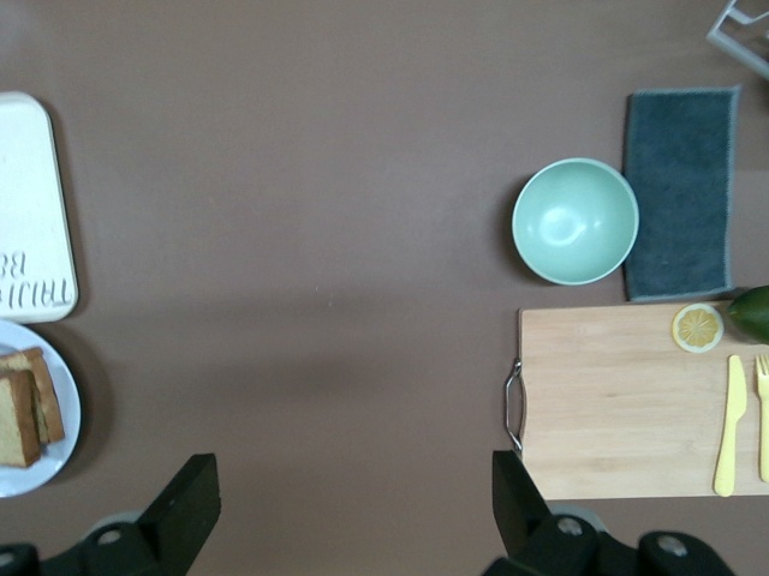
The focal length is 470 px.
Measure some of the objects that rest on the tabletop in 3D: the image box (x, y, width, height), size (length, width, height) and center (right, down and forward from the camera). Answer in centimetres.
mint green bowl: [512, 158, 127, 128], [13.3, 12.5, 4.4], [20.8, -7.3, 51.9] cm

